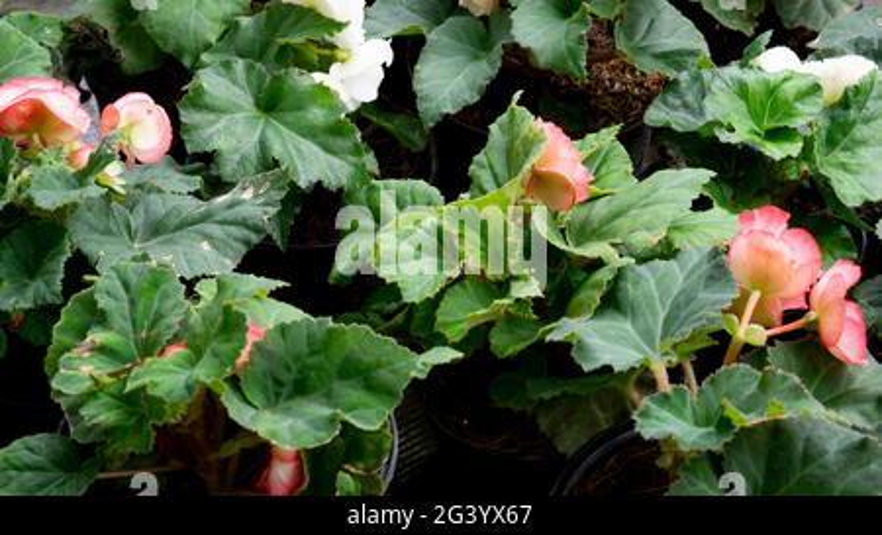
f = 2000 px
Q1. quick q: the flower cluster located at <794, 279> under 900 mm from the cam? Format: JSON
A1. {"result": false}

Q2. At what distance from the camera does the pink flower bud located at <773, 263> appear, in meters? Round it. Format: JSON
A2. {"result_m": 1.18}

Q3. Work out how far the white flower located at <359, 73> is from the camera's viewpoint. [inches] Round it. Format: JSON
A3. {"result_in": 56}

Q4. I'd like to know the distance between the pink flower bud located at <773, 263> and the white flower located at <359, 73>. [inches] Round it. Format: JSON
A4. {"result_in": 15}

